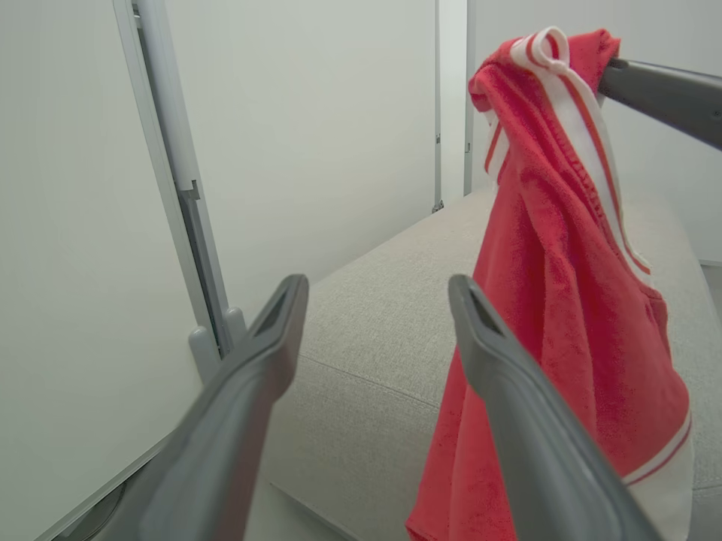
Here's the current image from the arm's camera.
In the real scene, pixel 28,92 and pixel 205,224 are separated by 293 mm, point to point.
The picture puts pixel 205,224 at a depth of 676 mm.
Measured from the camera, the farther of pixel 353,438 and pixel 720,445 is pixel 353,438.
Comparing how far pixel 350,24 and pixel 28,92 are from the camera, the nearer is pixel 28,92.
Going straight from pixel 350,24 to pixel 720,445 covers 1017 mm.
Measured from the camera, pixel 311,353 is 435 mm away.
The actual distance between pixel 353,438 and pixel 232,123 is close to 582 mm.
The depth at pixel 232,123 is 682 mm.
